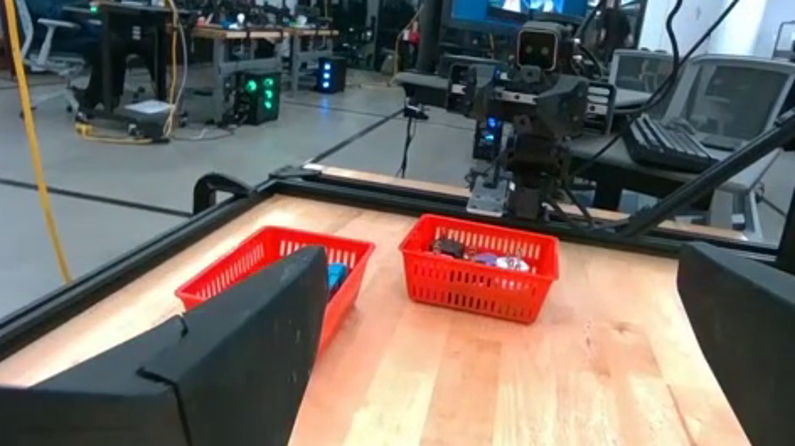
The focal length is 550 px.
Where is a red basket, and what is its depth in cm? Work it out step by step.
Location: (448, 281)
Edge pixels: (403, 254), (552, 282)
Span in the image = √((552 − 403)² + (282 − 254)²) = 152 px
Physical span ≈ 14.2 cm
Distance = focal length × physical span / span in the image = 550 × 14.2 / 152 = 51.4 cm
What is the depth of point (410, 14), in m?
5.523
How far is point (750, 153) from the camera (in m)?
0.693
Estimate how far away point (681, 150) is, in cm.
94.5
